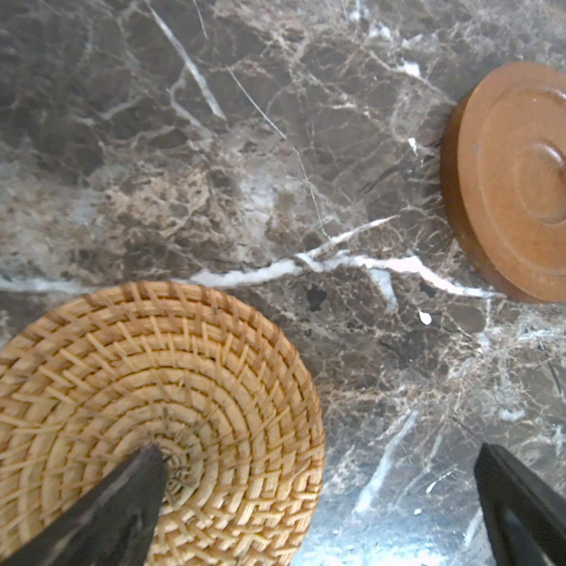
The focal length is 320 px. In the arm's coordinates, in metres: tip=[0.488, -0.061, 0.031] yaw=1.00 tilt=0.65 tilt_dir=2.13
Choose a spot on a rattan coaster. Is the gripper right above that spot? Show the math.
Rattan coaster: pixel (128, 392)
Where the gripper would land: (306, 450)
Gap right in the image: about -0.054 m
Gap up in the image: about 0.021 m
Image right, in the arm's axes = (cos(yaw), sin(yaw)) = (cos(1.00), sin(1.00)) = (0.540, 0.841)
Image up, in the arm's axes = (-sin(yaw), cos(yaw)) = (-0.841, 0.540)
Move = gap right * image right + gap up * image up = -0.054 * (0.540, 0.841) + 0.021 * (-0.841, 0.540) = (-0.047, -0.034) m
Target = tip + move = (0.488, -0.061) + (-0.047, -0.034) = (0.441, -0.095) m
Length of the move = sqrt((-0.047)^2 + (-0.034)^2) = 0.058 m
Lined up (within 0.02 m)? 0.058 >= 0.02, so no
